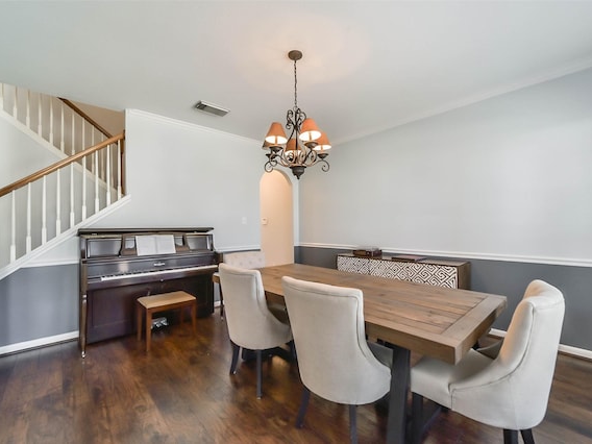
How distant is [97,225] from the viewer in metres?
3.18

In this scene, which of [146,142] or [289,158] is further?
[146,142]

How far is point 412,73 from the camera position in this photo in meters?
2.58

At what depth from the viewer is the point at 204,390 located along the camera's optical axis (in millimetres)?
2046

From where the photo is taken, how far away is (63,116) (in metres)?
3.69

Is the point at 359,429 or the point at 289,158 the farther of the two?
the point at 289,158

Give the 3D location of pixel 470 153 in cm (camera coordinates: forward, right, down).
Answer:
(315, 199, -78)

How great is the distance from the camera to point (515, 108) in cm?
283

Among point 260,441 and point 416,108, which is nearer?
point 260,441

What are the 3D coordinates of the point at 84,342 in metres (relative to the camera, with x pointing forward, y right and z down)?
(2.63, -1.99, 1.14)

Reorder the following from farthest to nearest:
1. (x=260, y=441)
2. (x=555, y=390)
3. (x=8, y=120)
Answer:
1. (x=8, y=120)
2. (x=555, y=390)
3. (x=260, y=441)

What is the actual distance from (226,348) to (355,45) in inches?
115

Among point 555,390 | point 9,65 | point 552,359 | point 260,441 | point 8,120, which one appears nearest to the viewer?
point 552,359

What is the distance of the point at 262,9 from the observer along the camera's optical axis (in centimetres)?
181

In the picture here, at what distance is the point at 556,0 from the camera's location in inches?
69.2

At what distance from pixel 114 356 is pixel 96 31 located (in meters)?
2.69

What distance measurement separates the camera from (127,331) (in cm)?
302

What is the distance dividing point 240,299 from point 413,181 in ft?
9.15

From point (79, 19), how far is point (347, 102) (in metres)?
2.43

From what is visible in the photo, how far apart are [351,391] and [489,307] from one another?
90cm

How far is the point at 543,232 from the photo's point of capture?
8.77 ft

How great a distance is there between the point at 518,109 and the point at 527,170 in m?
0.63

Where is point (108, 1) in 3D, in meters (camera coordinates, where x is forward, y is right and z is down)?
(1.76, -1.18, -1.39)
